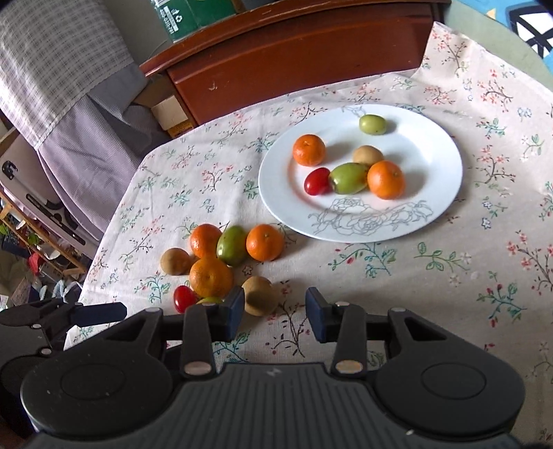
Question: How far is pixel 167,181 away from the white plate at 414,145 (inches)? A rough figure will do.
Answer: My estimate is 13 inches.

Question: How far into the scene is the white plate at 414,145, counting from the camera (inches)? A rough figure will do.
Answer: Maybe 9 inches.

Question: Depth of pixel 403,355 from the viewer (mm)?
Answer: Estimated at 58 millimeters.

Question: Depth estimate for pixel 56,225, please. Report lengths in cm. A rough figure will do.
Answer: Depth: 61 centimeters.

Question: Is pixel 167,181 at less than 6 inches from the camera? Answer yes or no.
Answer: no

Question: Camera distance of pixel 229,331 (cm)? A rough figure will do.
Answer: I'd estimate 10 centimeters.

